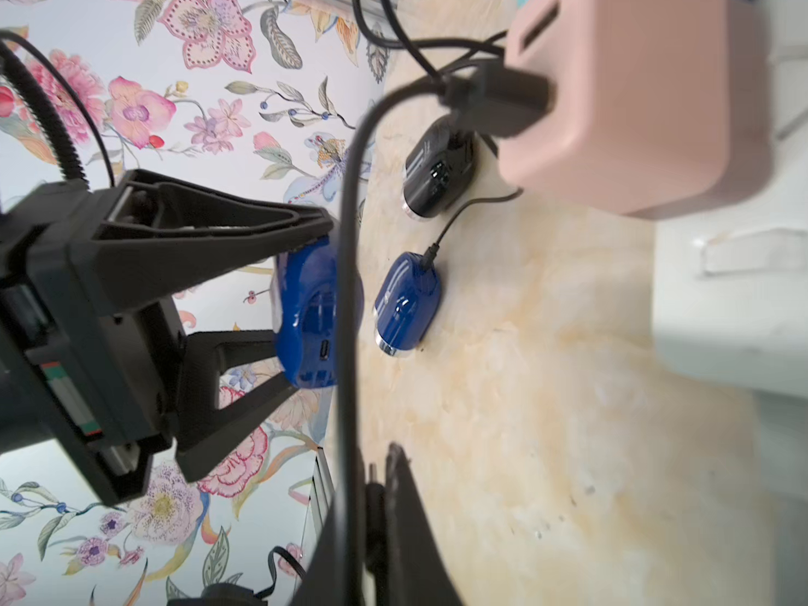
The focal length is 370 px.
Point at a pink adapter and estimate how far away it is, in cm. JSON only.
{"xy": [626, 79], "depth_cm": 6.5}
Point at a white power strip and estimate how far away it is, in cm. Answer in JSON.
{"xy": [779, 290], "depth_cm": 6.8}
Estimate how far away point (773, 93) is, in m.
0.07
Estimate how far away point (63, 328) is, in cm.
9.5
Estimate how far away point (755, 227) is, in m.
0.07
